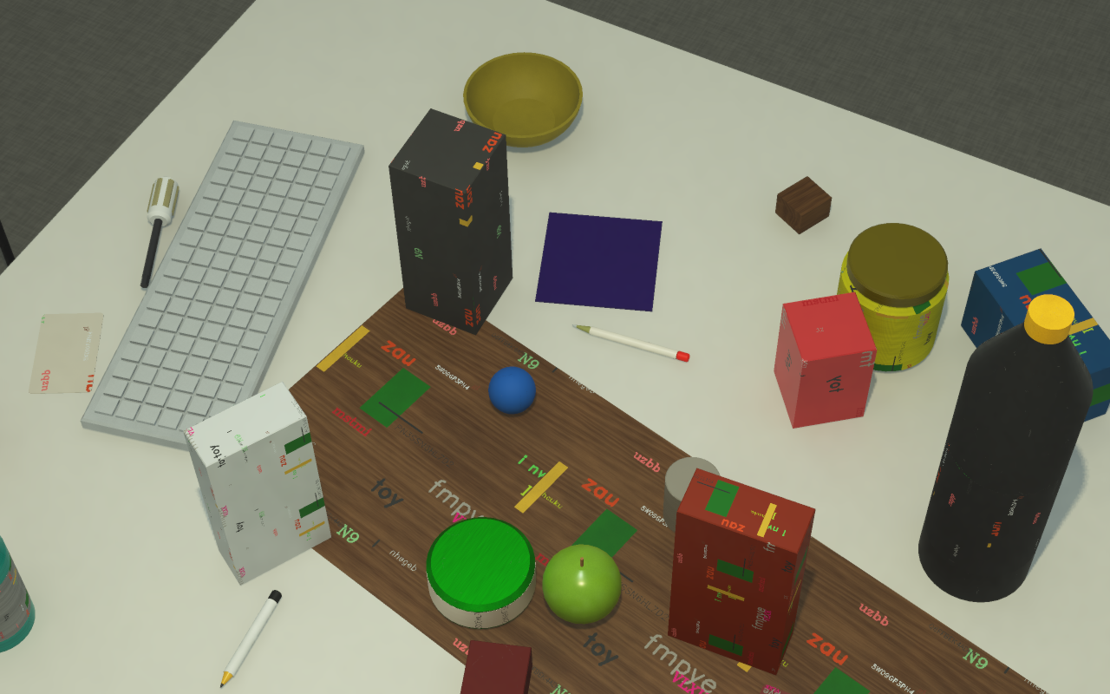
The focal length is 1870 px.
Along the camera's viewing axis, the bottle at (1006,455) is 1.3 m out.
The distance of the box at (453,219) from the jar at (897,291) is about 0.4 m.
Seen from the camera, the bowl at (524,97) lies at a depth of 1.8 m.
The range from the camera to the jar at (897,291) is 1.5 m.
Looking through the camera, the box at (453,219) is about 1.5 m away.
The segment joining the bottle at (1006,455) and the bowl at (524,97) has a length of 0.7 m.
